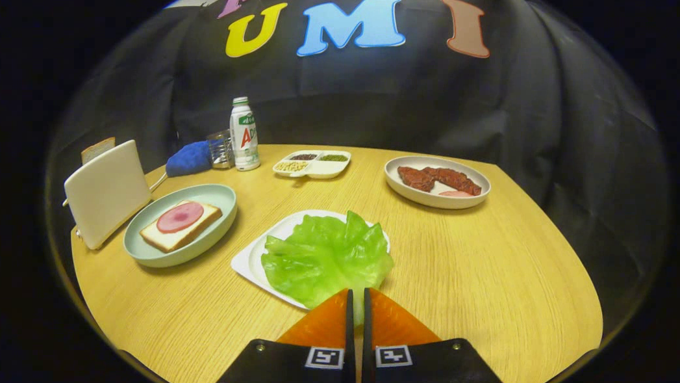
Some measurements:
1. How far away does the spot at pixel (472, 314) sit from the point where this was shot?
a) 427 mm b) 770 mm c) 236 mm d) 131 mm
d
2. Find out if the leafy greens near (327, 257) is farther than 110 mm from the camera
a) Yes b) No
a
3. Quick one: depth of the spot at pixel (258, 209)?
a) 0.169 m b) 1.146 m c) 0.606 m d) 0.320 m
d
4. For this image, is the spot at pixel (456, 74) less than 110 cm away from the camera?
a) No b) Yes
b
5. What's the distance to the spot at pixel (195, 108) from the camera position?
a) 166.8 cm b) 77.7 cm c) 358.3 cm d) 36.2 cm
b
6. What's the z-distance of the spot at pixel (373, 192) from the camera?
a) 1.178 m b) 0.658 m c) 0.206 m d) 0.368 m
d
